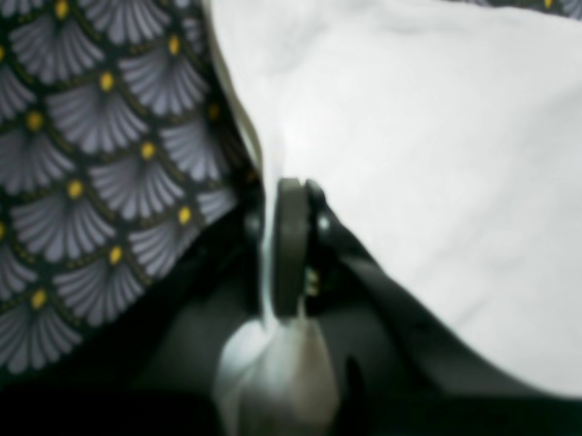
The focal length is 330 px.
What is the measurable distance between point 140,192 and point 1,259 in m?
0.053

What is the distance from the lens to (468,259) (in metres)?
0.131

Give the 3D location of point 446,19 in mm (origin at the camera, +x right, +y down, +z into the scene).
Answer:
(58, -74, 125)

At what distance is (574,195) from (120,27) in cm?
18.7

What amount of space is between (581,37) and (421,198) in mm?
89

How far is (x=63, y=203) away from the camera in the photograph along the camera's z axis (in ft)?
0.372

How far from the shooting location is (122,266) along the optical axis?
0.115 meters

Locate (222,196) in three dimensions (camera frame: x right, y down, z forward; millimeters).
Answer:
(-25, -8, 119)

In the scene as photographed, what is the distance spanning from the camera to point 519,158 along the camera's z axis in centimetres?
13.2

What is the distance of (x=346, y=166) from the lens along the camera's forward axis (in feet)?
0.415

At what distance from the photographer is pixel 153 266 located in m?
0.116

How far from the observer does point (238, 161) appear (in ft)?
0.395

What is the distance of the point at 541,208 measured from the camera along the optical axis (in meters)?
0.134

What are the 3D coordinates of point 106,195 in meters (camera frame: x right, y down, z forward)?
(-0.066, -0.008, 0.115)

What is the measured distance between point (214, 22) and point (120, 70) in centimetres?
3.8

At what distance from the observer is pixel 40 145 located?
0.113m
